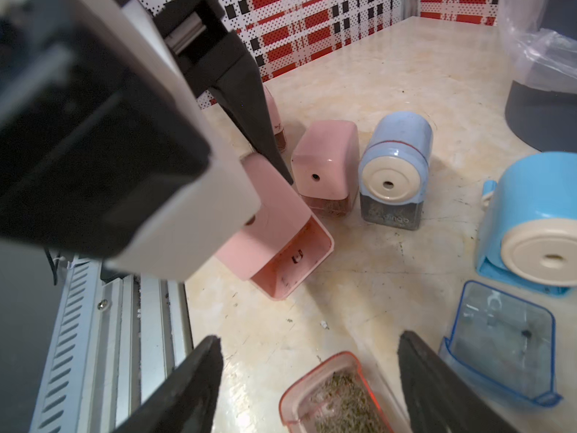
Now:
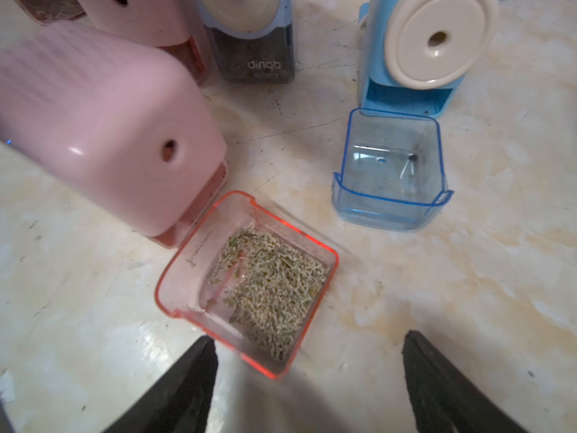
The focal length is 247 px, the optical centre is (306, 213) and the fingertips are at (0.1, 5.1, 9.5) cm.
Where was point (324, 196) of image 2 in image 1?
[432, 342]
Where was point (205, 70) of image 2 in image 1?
[351, 211]
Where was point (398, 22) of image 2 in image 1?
[512, 241]
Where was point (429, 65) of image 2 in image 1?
[544, 270]
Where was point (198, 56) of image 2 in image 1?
[349, 204]
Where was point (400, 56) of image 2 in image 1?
[515, 258]
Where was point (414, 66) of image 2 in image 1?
[529, 267]
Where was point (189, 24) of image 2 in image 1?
[349, 190]
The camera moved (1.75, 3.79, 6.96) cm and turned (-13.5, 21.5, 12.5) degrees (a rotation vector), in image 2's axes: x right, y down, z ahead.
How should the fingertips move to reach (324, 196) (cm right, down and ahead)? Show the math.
Match in image 1: (432, 342)
Lens distortion: small, but non-square pixels can throw off triangulation
Depth by eye ≈ 15.4 cm
Right of the camera = (x - centre x) · depth / focal length = (324 - 306) · 15.4 / 247 = 1.1 cm
Down from the camera = (y - centre y) · depth / focal length = (196 - 213) · 15.4 / 247 = -1.1 cm
From the fingertips = (right, down, depth) - fingertips = (1.1, -1.1, 15.4) - (0.1, 5.1, 9.5) = (1.0, -6.2, 5.9) cm
Between the fingers? no
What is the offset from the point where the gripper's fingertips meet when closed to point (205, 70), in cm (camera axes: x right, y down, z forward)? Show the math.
Match in image 1: (351, 211)
Lens distortion: small, but non-square pixels can throw off triangulation
Depth by eye ≈ 19.2 cm
Right of the camera ≈ -7.9 cm
Down from the camera ≈ -10.4 cm
From the fingertips = (right, down, depth) - fingertips = (-7.9, -10.4, 19.2) - (0.1, 5.1, 9.5) = (-8.0, -15.5, 9.7) cm
Between the fingers? no
